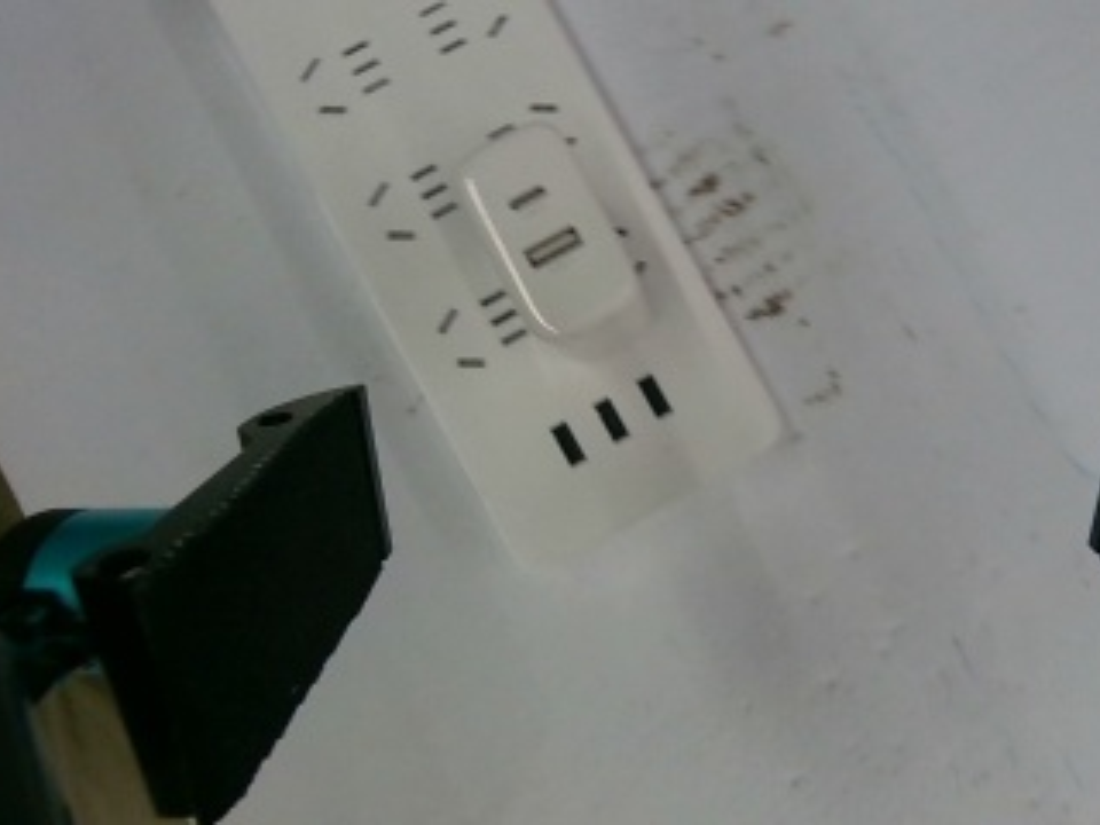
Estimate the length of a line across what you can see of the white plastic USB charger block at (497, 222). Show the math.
Actual size ≈ 8.4 cm
Edge pixels: (371, 292), (627, 151)
Size in the image = √((627 − 371)² + (292 − 151)²) = 292 px
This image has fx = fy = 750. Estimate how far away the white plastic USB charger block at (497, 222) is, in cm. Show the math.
Depth = focal length × actual size ÷ size in the image = 750 × 8.4 ÷ 292 = 21.6 cm
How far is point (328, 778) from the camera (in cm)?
23.0
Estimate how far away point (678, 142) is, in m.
0.247
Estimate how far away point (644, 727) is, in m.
0.236
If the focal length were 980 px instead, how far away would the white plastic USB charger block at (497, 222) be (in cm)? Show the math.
Depth = focal length × actual size ÷ size in the image = 980 × 8.4 ÷ 292 = 28.2 cm
